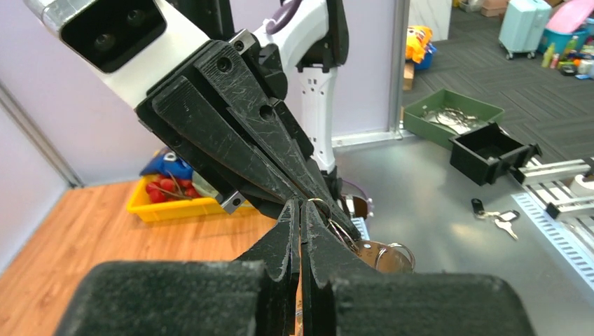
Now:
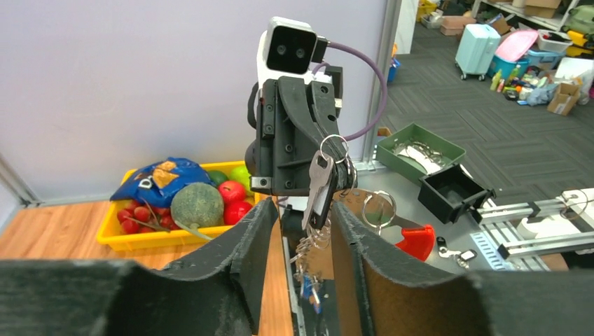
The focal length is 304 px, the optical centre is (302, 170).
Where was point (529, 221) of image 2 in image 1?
[585, 179]
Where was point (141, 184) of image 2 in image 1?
[166, 157]
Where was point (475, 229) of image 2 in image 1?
[518, 190]
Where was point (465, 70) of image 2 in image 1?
[511, 49]
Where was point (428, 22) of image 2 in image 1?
[467, 5]
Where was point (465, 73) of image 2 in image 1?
[511, 52]
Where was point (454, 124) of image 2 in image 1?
[500, 105]
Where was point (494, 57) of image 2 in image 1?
[544, 30]
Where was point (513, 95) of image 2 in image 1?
[570, 70]
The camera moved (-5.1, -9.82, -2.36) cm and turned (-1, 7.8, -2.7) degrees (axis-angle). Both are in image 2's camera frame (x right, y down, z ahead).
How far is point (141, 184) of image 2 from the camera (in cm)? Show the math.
Same point in image 1: (166, 157)
Lens distortion: small
Corrected for the turn = (166, 157) rotated by (1, -7.8, 2.7) degrees = (114, 143)
Disparity in y = 143 - 184 = -41 px
Pixels from centre = 143 - 170 = -27 px
Depth = (focal length * move down - pixels from centre * move ahead) / disparity = (304 * (-9.82) - (-27) * (-2.36)) / (-41) = (-2985.28 - 63.72) / (-41) = -3049 / (-41) = 74.4 cm
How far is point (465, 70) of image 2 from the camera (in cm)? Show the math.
Same point in image 1: (511, 49)
Lens distortion: small
Corrected for the turn = (511, 49) rotated by (1, -7.8, 2.7) degrees = (461, 61)
Disparity in y = 61 - 70 = -9 px, too small to triangulate
Estimated depth: about 336.3 cm
